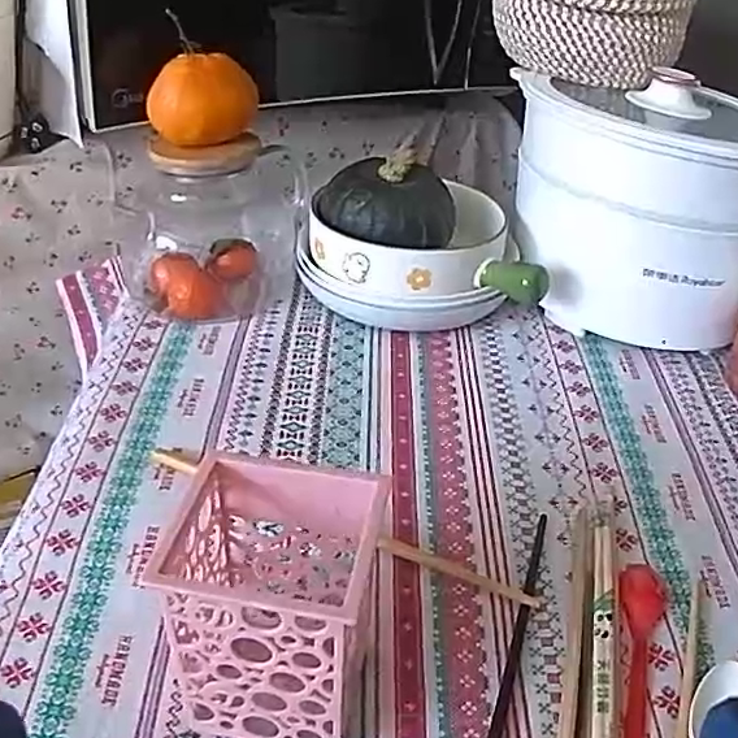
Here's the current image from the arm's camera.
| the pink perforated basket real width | 8.0 cm. |
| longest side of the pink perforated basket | 12.0 cm. |
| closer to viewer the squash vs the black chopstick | The black chopstick. |
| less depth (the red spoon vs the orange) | The red spoon. |
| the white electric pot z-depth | 51.1 cm. |
